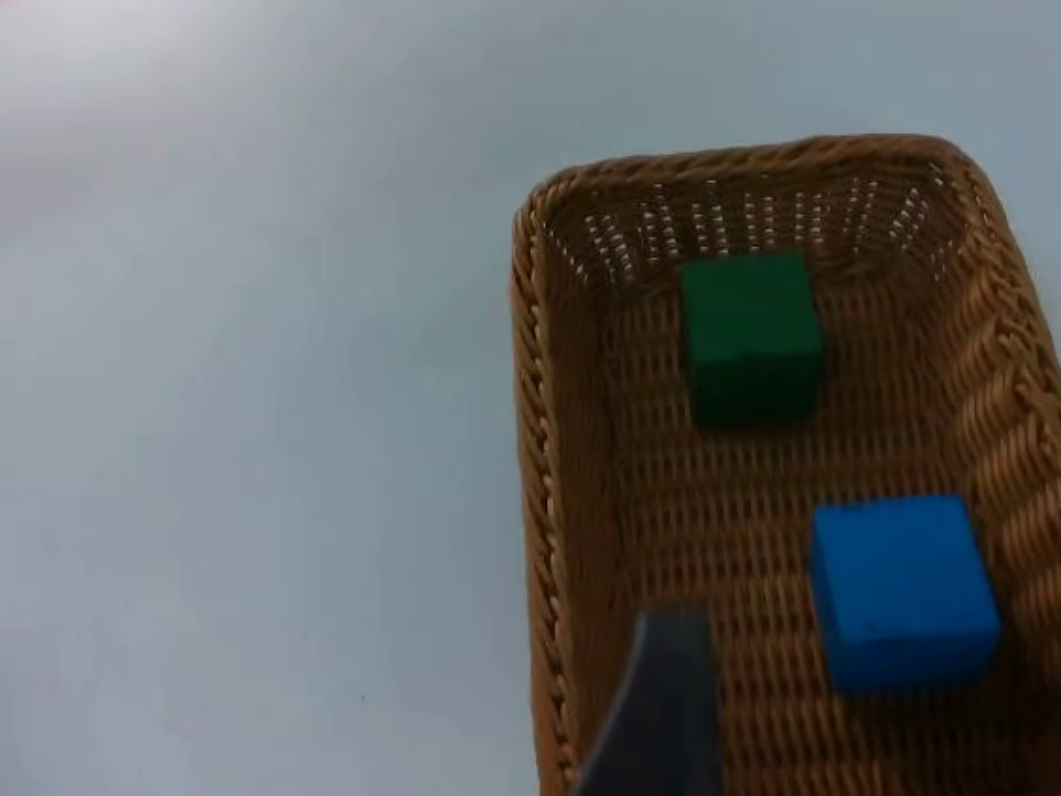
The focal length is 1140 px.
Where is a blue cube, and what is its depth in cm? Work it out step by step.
Position in the image: (902, 591)
Opposite edges: (896, 497), (915, 690)
Size in the image = √((915 − 896)² + (690 − 497)²) = 194 px
Physical size ≈ 6.8 cm
Distance = focal length × physical size / size in the image = 1140 × 6.8 / 194 = 40.0 cm
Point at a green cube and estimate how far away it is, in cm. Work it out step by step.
Position in the image: (751, 339)
Opposite edges: (744, 254), (761, 424)
Size in the image = √((761 − 744)² + (424 − 254)²) = 171 px
Physical size ≈ 6.9 cm
Distance = focal length × physical size / size in the image = 1140 × 6.9 / 171 = 46.0 cm
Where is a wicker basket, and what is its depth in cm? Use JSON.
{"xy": [548, 460], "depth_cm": 40.5}
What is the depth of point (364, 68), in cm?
61.4
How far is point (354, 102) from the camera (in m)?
0.600
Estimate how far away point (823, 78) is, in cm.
58.9
